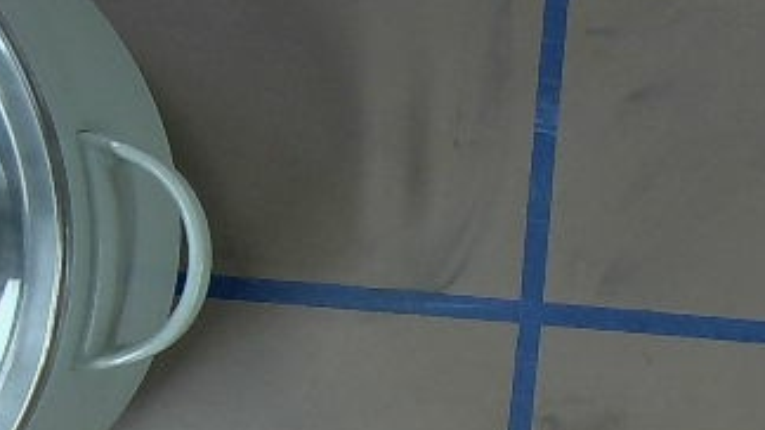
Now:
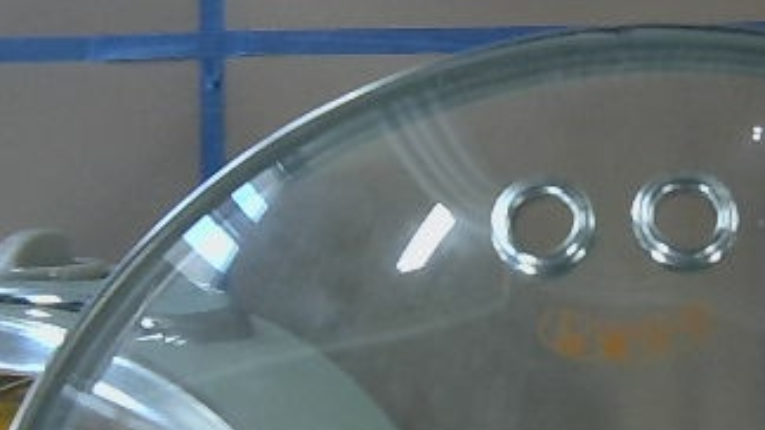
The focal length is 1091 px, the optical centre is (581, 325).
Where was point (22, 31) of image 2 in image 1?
out of view
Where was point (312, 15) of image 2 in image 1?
out of view
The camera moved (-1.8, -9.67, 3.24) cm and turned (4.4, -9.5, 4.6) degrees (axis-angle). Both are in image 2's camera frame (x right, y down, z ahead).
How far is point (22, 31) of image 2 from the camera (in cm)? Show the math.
In image 1: out of view, so can't triangulate
Estimated depth ~ 44.3 cm
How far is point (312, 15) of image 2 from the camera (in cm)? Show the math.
In image 1: out of view, so can't triangulate
Estimated depth ~ 43.5 cm
